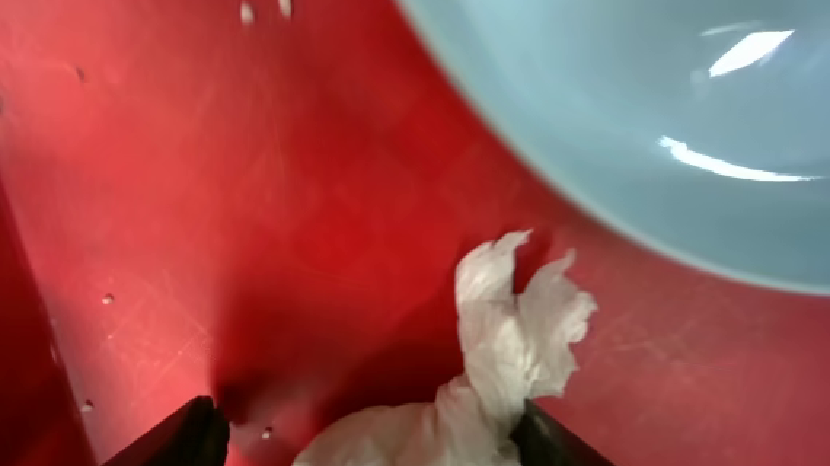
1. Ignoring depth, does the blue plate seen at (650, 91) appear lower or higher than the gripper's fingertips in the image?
higher
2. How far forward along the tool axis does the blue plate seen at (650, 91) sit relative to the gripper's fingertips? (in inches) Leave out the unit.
0.4
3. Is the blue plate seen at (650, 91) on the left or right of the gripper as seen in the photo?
right
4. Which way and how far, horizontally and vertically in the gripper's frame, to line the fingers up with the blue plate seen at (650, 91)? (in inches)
right 1.9; up 2.4
